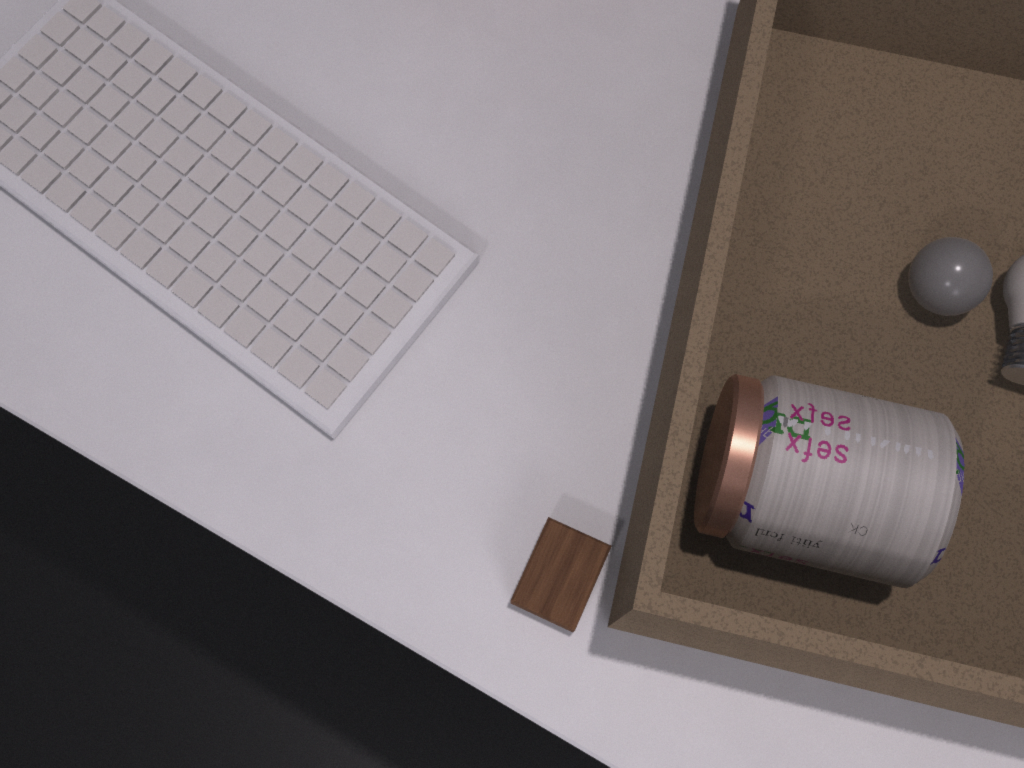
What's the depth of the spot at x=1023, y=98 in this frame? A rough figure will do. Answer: 655 mm.
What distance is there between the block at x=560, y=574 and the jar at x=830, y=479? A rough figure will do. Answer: 144 mm.
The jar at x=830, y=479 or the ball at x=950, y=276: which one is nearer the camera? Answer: The jar.
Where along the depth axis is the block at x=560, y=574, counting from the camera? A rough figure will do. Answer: 560 mm.
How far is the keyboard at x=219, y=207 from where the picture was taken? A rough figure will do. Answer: 618 mm.
